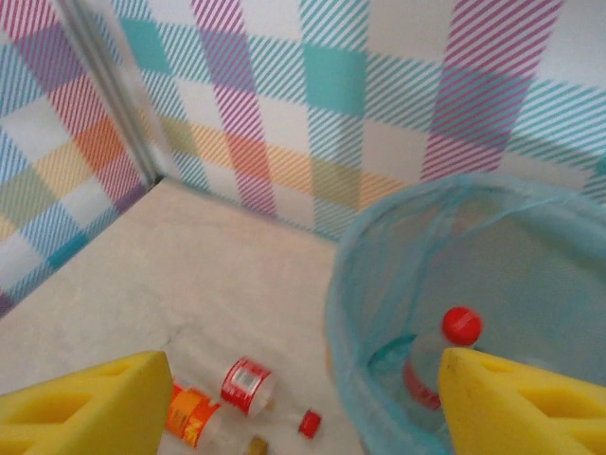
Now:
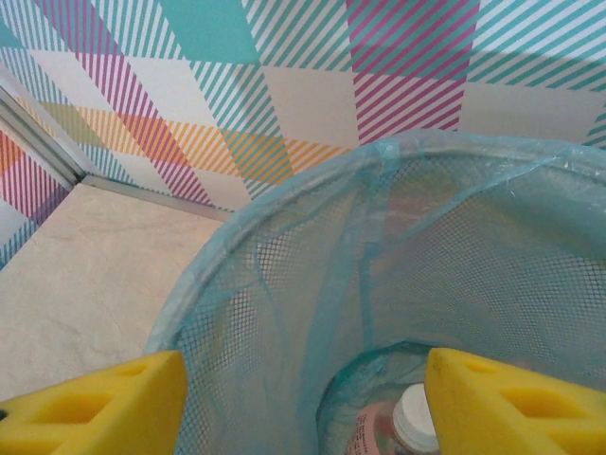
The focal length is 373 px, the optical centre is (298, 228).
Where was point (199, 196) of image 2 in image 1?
[267, 207]
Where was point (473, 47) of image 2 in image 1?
[512, 132]
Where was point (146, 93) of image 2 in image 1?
[261, 121]
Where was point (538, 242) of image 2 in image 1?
[544, 250]
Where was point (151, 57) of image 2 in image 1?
[279, 99]
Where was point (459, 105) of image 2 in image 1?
[497, 165]
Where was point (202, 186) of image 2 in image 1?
[273, 198]
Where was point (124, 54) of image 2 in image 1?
[257, 93]
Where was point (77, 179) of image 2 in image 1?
[156, 179]
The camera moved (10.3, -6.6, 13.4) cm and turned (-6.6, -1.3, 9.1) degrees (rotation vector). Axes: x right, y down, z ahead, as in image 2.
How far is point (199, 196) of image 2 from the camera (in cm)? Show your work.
Match in image 1: (267, 207)
Lens distortion: small
Corrected for the turn = (267, 207) rotated by (6.6, 1.3, -9.1) degrees = (269, 168)
Shift in x = 269 - 199 = 70 px
Pixels from centre = 269 - 298 = -29 px
Depth = (focal length · move right - pixels from centre · move ahead) / shift = (373 · 10.3 - (-29) · 13.4) / 70 = (3841.9 - (-388.6)) / 70 = 4230.5 / 70 = 60.4 cm
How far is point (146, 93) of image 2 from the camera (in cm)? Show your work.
Match in image 1: (261, 121)
Lens distortion: small
Corrected for the turn = (261, 121) rotated by (6.6, 1.3, -9.1) degrees = (248, 80)
Shift in x = 248 - 146 = 102 px
Pixels from centre = 248 - 298 = -50 px
Depth = (focal length · move right - pixels from centre · move ahead) / shift = (373 · 10.3 - (-50) · 13.4) / 102 = (3841.9 - (-670)) / 102 = 4511.9 / 102 = 44.2 cm
